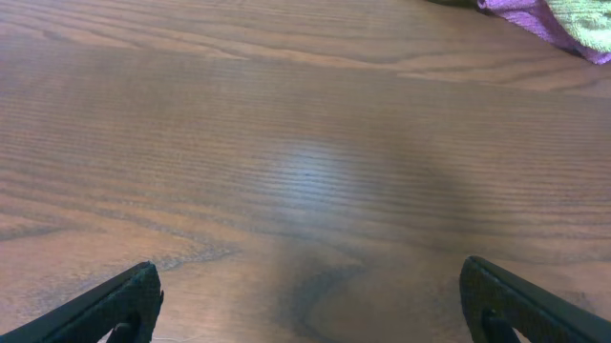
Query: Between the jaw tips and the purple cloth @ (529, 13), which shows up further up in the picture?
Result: the purple cloth @ (529, 13)
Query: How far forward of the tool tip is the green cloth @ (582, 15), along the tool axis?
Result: about 9.6 inches
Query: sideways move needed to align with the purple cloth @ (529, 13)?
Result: right 9.4 inches
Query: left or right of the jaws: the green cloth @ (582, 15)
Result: right
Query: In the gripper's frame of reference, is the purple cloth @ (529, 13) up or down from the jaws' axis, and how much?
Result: up 3.4 inches
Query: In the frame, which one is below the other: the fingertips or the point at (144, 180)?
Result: the fingertips
